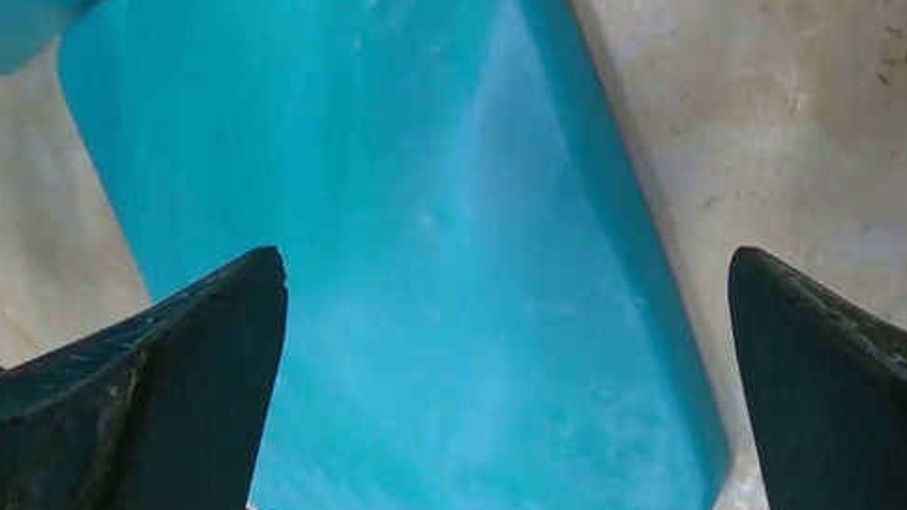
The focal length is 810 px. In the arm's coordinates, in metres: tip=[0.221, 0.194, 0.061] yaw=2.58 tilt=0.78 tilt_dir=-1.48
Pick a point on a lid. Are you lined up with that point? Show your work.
Lid: pixel (334, 89)
Where the gripper would land if lowered straight down: (594, 208)
Gap right in the image: about -0.074 m
Gap up in the image: about 0.020 m
Image right, in the arm's axes = (cos(yaw), sin(yaw)) = (cos(2.58), sin(2.58)) = (-0.846, 0.533)
Image up, in the arm's axes = (-sin(yaw), cos(yaw)) = (-0.533, -0.846)
Move = gap right * image right + gap up * image up = -0.074 * (-0.846, 0.533) + 0.020 * (-0.533, -0.846) = (0.052, -0.056) m
Goal = tip + move = (0.221, 0.194) + (0.052, -0.056) = (0.273, 0.138) m
Distance to move = sqrt(0.052^2 + (-0.056)^2) = 0.076 m
Lined up (within 0.02 m)? 0.076 >= 0.02, so no
